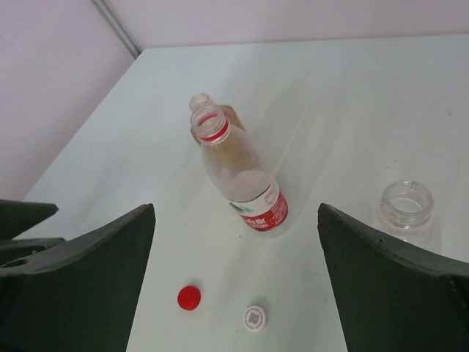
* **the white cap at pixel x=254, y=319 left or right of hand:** Right
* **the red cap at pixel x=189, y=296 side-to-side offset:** Left: 6 cm
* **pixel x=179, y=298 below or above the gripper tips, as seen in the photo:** Below
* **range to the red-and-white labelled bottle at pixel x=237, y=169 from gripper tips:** 13 cm
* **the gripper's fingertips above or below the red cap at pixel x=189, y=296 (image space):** Above
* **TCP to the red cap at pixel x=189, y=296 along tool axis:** 4 cm
